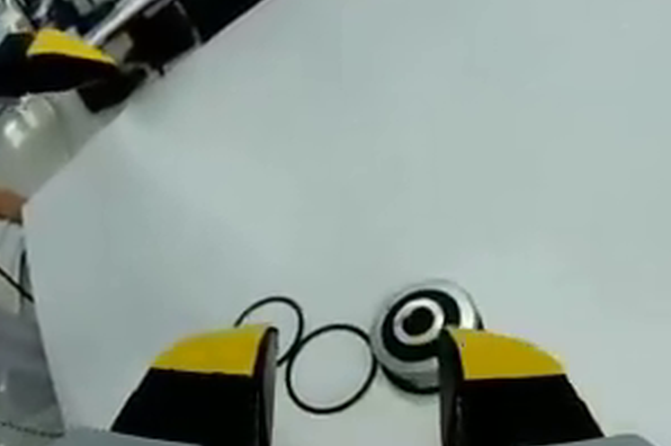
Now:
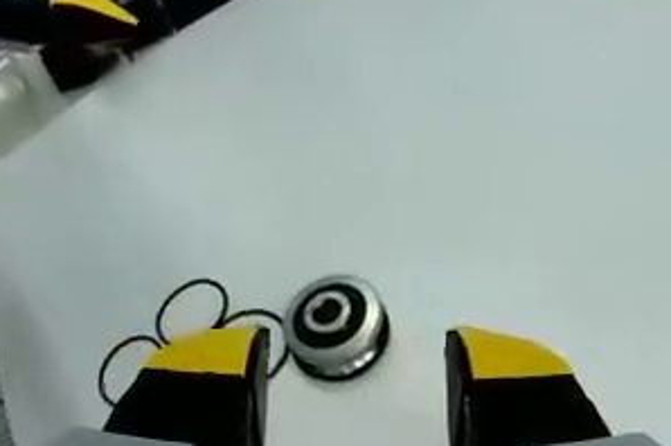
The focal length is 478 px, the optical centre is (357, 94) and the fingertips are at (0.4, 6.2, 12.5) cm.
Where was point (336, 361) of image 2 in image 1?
[428, 373]
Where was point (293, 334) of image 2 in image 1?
[383, 347]
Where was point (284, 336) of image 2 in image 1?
[371, 349]
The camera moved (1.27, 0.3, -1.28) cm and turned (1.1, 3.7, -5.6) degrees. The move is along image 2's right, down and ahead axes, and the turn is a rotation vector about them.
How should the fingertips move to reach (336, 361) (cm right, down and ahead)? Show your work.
Match in image 1: (428, 373)
Lens distortion: too large to triangulate
Depth ≈ 16.1 cm
Right of the camera ≈ -0.8 cm
Down from the camera ≈ 10.1 cm
Offset = (right, down, depth) − fingertips = (-0.8, 10.1, 16.1) − (0.4, 6.2, 12.5) = (-1.2, 3.9, 3.6) cm
Between the fingers? no
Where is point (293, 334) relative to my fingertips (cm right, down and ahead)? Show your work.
Match in image 1: (383, 347)
Lens distortion: too large to triangulate
Depth ≈ 17.2 cm
Right of the camera ≈ -2.5 cm
Down from the camera ≈ 9.5 cm
Offset = (right, down, depth) − fingertips = (-2.5, 9.5, 17.2) − (0.4, 6.2, 12.5) = (-2.9, 3.3, 4.7) cm
Between the fingers? no
